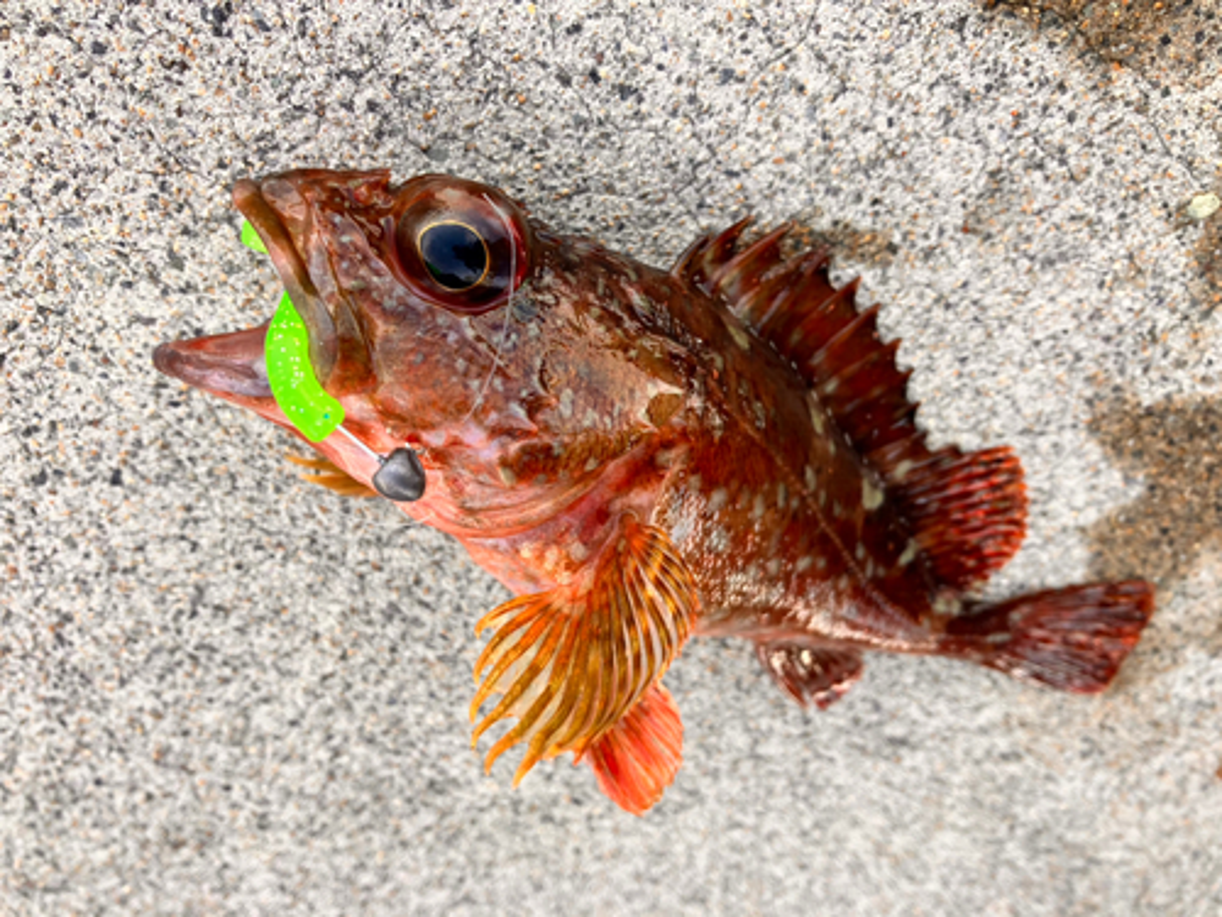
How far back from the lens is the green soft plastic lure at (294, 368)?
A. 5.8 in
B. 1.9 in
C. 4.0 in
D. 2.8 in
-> A
